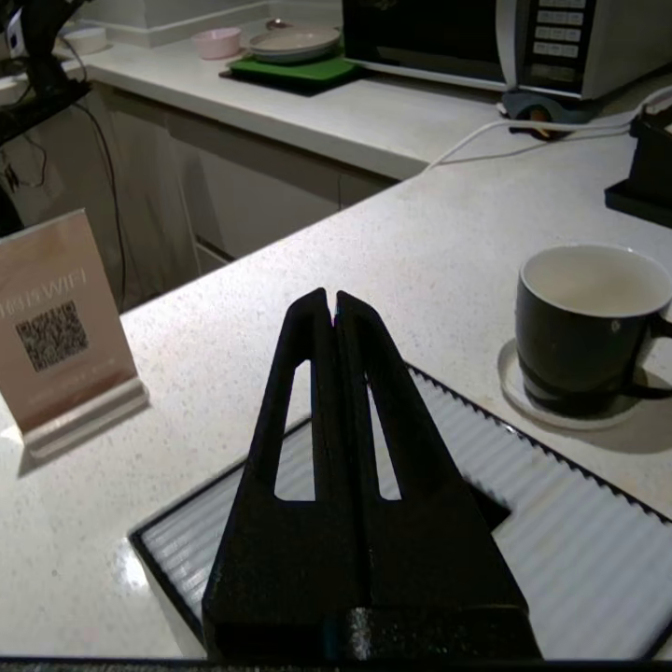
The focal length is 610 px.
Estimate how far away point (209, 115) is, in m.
1.186
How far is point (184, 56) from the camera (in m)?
1.456
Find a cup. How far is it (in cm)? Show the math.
Position in the image: (595, 287)
Edges: (590, 245), (620, 396)
Apparent size = sqrt((620 - 590)^2 + (396 - 245)^2) = 154 px
Actual size ≈ 10.6 cm
Depth = focal length * actual size / apparent size = 610 * 10.6 / 154 = 42.0 cm
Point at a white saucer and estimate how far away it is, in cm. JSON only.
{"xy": [616, 416], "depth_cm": 42.0}
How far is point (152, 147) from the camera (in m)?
1.518
